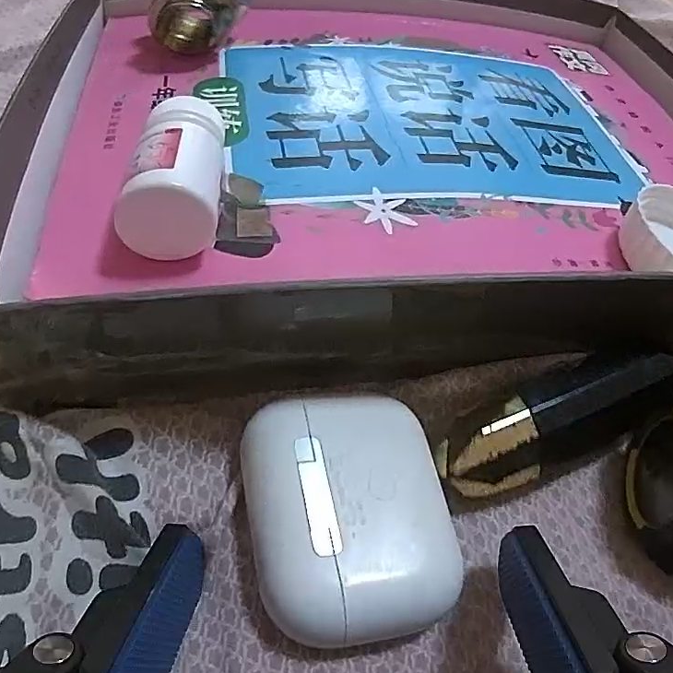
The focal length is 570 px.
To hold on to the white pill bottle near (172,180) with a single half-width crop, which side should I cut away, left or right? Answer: right
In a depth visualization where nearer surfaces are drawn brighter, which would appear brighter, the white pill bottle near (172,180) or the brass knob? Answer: the white pill bottle
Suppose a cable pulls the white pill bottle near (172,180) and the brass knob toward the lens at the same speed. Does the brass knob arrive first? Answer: no
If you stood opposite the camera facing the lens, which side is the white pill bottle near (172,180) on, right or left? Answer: right
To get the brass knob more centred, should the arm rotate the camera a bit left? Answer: yes
